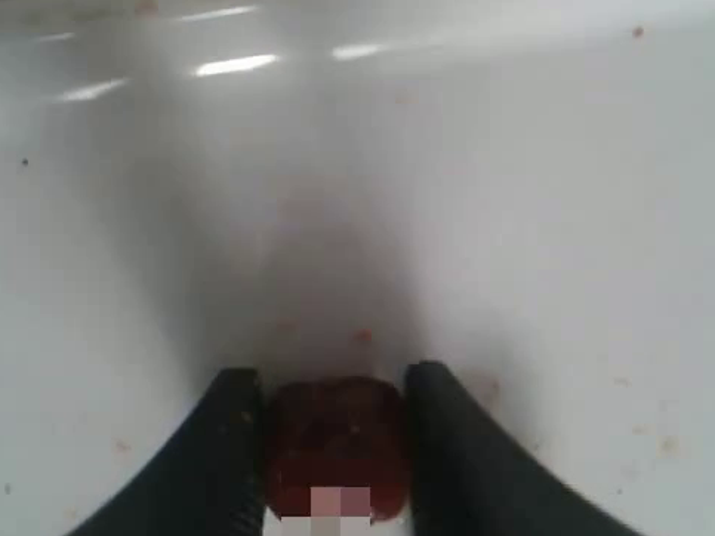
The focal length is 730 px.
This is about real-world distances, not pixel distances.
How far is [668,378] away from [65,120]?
0.378ft

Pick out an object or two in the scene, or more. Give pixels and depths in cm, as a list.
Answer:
- tray date (330, 447): 10.5 cm

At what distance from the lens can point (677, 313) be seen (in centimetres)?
13.7

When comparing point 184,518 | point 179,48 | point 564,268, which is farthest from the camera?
point 564,268

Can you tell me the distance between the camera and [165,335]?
0.123 metres

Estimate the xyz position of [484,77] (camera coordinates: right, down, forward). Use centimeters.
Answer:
(2.2, -3.2, 12.4)

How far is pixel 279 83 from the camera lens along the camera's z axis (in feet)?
0.388

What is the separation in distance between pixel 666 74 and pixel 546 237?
0.035 metres

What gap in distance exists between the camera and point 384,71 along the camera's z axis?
121mm

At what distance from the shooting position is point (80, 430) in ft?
0.408

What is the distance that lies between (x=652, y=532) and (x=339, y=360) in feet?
0.225

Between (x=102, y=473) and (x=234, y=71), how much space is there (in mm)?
72

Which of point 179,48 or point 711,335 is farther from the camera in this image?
point 711,335

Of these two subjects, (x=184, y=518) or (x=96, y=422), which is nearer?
(x=184, y=518)

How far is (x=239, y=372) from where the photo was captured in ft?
0.378

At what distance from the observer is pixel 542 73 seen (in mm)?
125

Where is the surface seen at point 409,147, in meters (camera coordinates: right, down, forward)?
(0.009, -0.021, 0.124)

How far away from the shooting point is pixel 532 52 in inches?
4.89
